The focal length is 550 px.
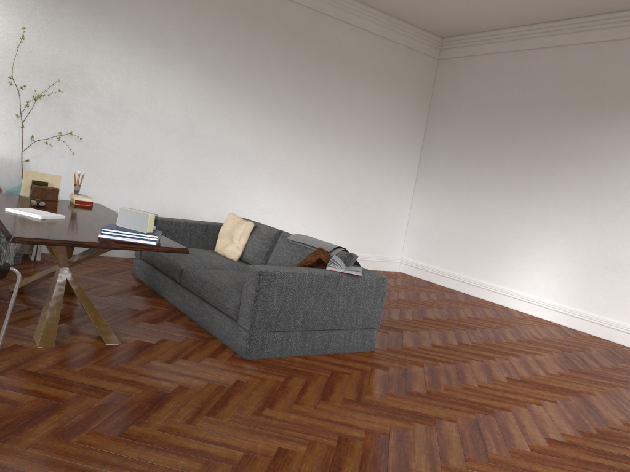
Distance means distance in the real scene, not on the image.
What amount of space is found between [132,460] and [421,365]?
8.56ft

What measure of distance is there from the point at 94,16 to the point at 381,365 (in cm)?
493

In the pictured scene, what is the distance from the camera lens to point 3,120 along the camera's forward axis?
18.9 ft

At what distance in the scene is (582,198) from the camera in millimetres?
7014

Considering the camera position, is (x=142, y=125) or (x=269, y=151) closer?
(x=142, y=125)

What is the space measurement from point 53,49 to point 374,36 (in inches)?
180

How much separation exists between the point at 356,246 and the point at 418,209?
1.31m

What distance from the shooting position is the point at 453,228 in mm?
8664

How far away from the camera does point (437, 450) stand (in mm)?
2931

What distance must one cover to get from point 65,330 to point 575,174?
6303mm

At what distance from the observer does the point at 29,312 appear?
160 inches

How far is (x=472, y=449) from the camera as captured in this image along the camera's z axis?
301 cm

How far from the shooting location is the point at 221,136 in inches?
283

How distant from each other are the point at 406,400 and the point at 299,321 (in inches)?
38.2

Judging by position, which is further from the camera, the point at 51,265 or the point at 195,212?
the point at 195,212

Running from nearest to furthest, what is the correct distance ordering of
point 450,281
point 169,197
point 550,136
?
point 169,197, point 550,136, point 450,281

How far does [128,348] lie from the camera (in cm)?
366

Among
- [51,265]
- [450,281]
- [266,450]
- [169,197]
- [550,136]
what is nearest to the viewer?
[266,450]

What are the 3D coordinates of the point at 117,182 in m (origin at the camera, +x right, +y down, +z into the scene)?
(-2.37, -0.79, 6.54)

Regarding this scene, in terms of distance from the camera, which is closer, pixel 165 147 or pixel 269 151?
pixel 165 147

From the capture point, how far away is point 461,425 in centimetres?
331

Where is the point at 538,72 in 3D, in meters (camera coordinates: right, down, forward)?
(3.13, -2.46, 7.64)

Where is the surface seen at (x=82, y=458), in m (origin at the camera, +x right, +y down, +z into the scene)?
(-0.98, 0.89, 2.30)
